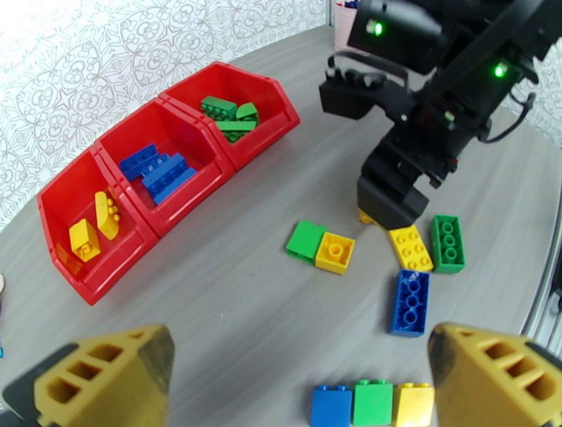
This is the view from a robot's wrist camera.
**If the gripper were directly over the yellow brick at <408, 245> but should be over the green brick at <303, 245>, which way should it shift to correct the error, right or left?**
left

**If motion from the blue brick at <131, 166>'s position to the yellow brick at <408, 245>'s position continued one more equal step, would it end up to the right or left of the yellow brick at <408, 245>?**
right

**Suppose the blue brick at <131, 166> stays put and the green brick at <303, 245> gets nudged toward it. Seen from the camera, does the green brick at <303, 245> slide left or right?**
left

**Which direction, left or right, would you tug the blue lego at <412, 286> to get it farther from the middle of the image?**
right

